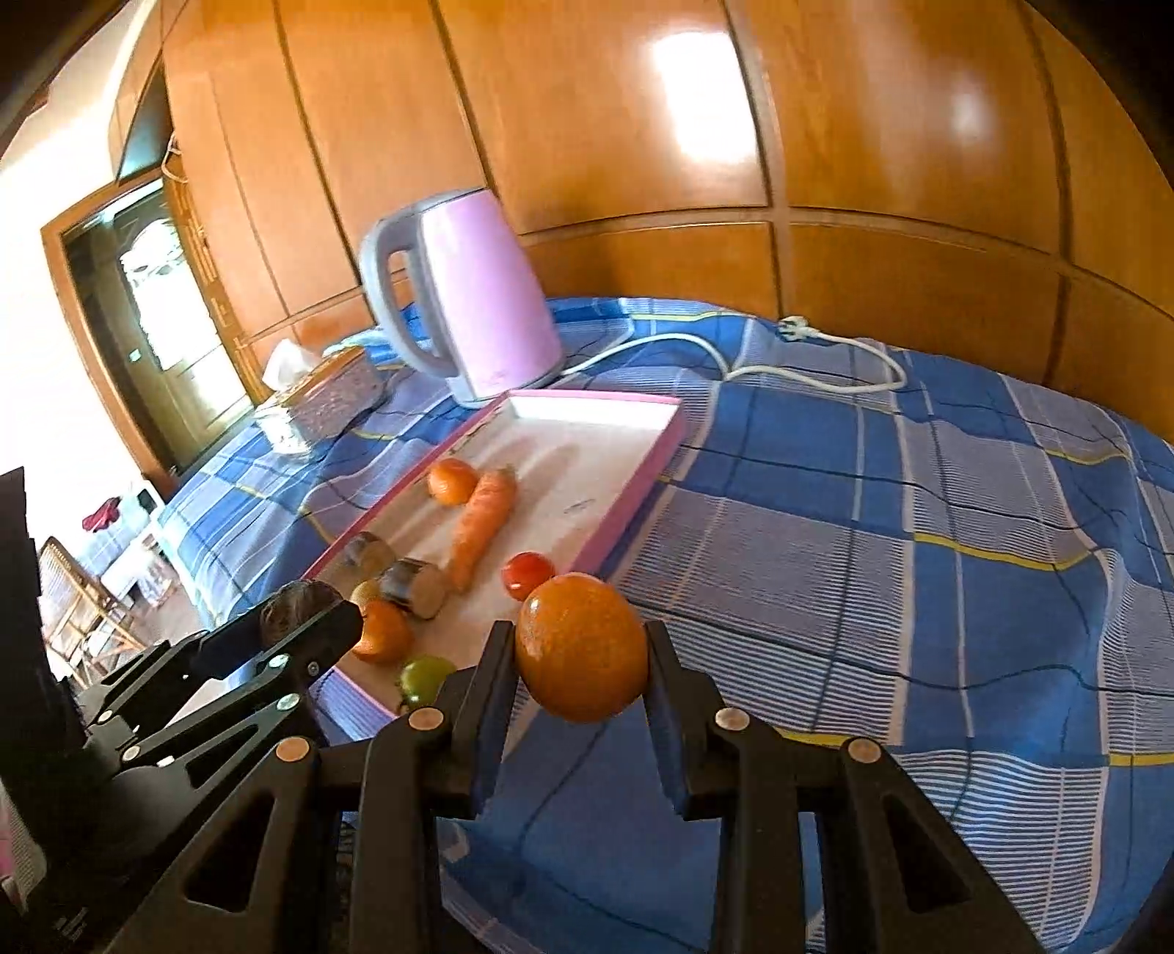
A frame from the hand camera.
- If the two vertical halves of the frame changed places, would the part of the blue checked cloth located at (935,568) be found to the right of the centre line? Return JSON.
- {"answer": "no"}
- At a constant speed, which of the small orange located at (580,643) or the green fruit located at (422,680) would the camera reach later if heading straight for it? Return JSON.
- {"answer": "the green fruit"}
